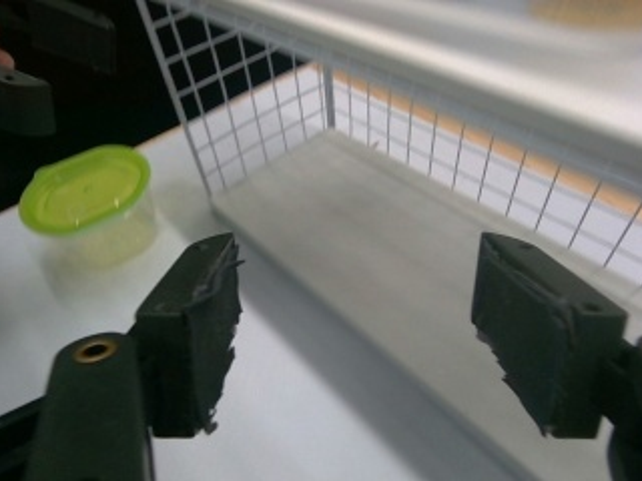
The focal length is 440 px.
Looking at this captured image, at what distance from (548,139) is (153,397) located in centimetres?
11.3

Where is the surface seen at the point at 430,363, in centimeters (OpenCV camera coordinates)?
(6.8, 7.7, 27.1)

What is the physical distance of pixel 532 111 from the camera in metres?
0.116

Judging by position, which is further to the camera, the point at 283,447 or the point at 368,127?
the point at 368,127

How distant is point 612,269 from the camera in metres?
0.319

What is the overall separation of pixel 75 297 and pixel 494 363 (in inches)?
12.62

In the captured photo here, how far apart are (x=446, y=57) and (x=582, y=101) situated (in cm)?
4.3

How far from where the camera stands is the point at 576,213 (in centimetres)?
36.4

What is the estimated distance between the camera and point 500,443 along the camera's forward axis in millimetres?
236

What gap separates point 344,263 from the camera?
1.100ft

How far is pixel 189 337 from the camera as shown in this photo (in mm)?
69

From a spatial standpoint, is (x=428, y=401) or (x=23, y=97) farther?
(x=428, y=401)

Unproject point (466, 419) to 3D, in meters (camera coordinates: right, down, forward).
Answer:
(0.083, 0.102, 0.248)

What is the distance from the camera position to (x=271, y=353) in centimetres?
30.4

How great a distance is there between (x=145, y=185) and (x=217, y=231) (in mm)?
74

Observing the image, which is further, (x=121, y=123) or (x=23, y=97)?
(x=121, y=123)

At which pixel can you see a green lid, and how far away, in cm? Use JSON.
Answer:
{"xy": [85, 191], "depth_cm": 35.1}

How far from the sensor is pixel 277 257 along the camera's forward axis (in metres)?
0.345
